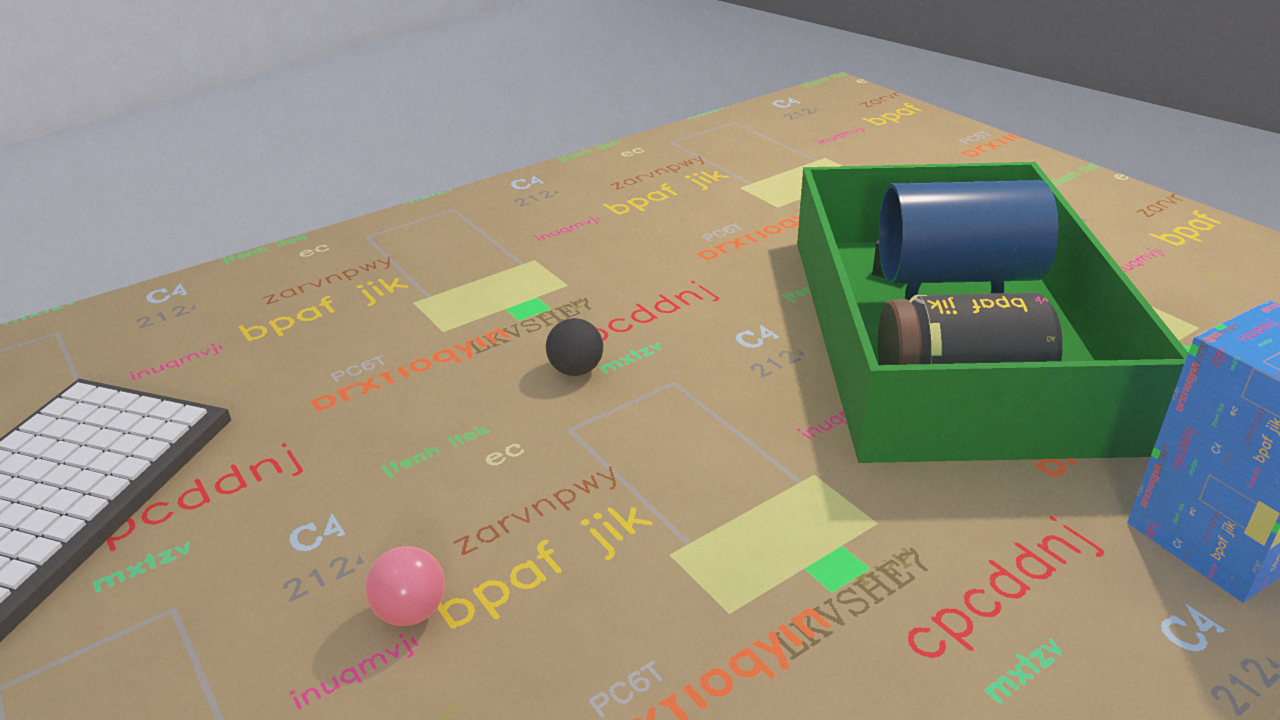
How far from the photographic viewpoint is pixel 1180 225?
2.984 feet

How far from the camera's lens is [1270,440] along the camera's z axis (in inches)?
19.86

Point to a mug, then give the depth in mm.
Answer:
(967, 233), 714 mm

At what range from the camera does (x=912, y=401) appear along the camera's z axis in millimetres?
623

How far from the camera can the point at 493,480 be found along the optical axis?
0.647 m

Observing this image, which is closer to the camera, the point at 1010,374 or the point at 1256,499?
the point at 1256,499

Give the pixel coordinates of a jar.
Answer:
[969, 329]

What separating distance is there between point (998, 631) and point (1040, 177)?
0.441 m

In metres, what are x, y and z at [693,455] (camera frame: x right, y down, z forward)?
(0.036, 0.064, 0.662)

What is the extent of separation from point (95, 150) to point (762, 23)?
7.365ft

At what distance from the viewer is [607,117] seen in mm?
2911

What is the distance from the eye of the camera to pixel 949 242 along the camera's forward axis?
716mm

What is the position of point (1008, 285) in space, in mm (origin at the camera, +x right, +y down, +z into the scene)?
(307, -62, 825)

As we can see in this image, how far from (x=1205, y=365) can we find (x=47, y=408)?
28.90 inches

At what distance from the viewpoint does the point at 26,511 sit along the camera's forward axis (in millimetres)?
608

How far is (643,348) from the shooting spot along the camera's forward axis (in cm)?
76.7

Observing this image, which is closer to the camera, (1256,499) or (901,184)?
(1256,499)

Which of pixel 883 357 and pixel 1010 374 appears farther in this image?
pixel 883 357

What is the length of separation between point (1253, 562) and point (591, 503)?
37.4 centimetres
